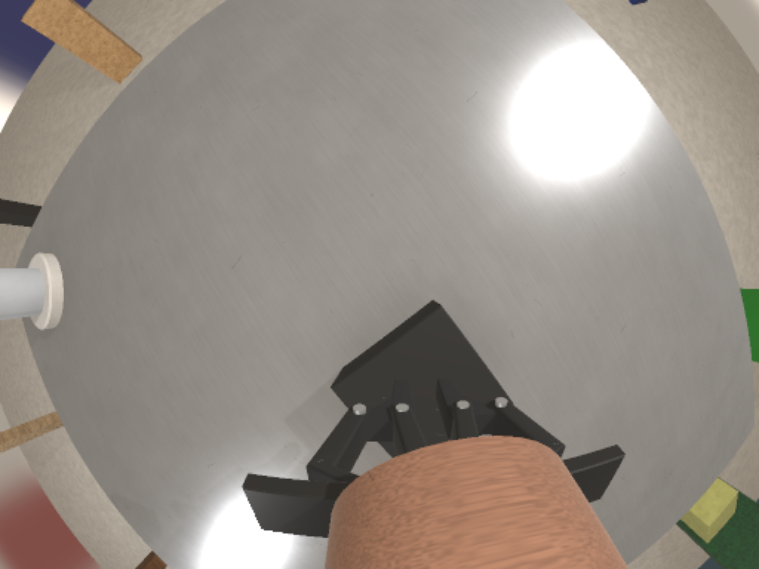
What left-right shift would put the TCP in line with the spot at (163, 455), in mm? 222 millimetres to the left
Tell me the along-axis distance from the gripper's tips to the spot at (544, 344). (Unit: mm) 60 millimetres
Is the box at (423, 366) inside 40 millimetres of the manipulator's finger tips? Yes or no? Yes
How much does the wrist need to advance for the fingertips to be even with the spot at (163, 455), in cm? 6 centimetres
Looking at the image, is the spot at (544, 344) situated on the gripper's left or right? Right
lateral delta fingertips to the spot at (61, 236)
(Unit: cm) 38 centimetres to the left
